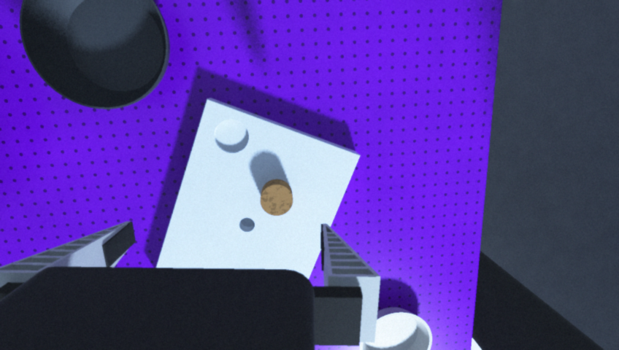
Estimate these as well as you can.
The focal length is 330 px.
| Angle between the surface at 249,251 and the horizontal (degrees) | 0 |
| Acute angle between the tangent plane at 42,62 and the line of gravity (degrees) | 14 |
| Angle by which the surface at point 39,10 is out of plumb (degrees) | 18 |
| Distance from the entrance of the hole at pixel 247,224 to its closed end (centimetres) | 1 |
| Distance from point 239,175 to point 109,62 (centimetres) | 10 |
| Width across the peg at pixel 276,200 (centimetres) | 2 |
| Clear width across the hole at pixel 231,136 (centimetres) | 2 |
